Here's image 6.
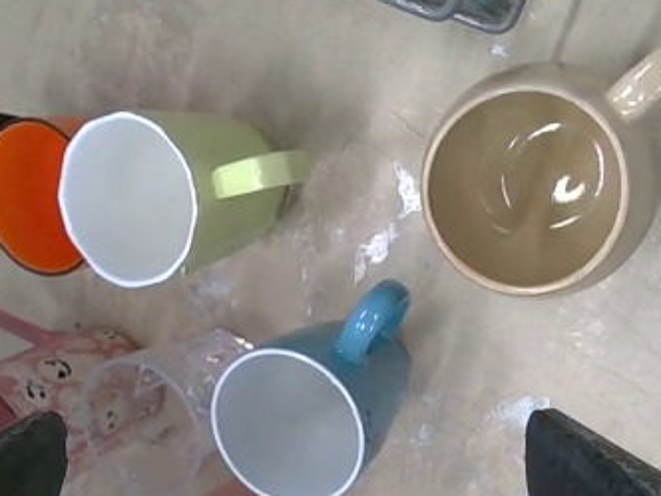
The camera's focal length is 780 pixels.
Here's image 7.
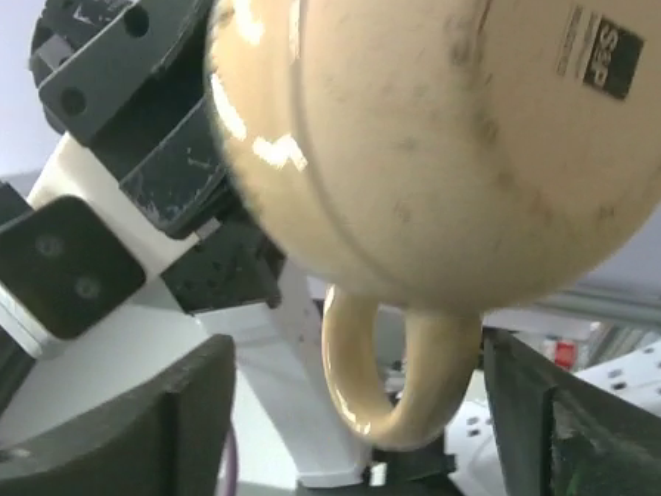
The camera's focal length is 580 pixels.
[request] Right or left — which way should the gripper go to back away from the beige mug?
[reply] left
